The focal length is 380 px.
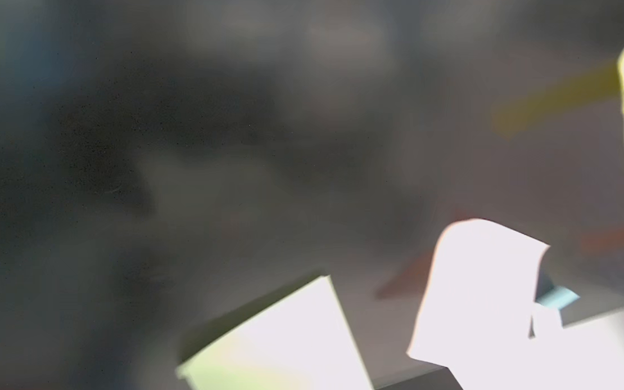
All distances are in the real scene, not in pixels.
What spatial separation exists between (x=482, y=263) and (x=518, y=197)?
38 mm

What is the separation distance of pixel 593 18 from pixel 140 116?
17.4cm

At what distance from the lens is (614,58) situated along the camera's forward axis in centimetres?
17.5

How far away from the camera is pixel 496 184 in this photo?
18.5 centimetres

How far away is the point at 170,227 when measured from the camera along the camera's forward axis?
0.134 m

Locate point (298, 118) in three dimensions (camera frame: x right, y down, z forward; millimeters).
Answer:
(-4, -24, 134)

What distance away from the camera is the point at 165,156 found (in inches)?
4.83

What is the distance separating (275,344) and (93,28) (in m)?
0.139

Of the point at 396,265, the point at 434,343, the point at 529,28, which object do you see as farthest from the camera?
the point at 434,343

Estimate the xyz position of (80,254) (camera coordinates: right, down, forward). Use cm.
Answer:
(-8.0, 2.0, 12.6)

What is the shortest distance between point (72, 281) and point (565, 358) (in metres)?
0.593

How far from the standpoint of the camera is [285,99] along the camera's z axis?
0.129 metres

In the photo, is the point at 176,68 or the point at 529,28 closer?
the point at 176,68

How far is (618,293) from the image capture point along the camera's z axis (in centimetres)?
29.6

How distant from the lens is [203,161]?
0.128 m

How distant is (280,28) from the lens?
0.390 ft

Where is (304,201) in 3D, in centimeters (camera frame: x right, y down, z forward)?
(-0.3, 0.3, 15.0)

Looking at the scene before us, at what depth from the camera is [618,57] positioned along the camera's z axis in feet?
0.576

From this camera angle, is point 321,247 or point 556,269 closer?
point 321,247

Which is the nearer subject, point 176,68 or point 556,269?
point 176,68

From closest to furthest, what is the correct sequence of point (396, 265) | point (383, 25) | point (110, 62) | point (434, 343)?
1. point (110, 62)
2. point (383, 25)
3. point (396, 265)
4. point (434, 343)

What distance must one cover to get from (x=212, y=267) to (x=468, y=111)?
0.390ft

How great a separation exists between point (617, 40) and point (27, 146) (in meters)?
0.225
